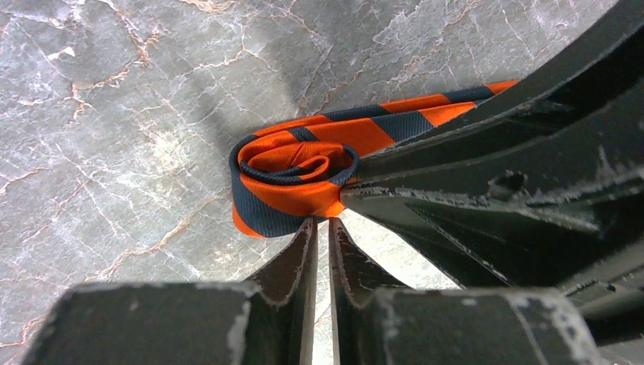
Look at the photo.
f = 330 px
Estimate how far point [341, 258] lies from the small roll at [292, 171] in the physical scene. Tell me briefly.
approx 52 mm
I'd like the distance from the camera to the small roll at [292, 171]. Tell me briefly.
It's about 136 mm away.
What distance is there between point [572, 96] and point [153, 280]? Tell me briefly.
About 179 mm, straight-line.
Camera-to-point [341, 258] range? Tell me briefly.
The depth is 95 mm.
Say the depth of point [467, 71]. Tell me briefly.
It's 173 mm away.
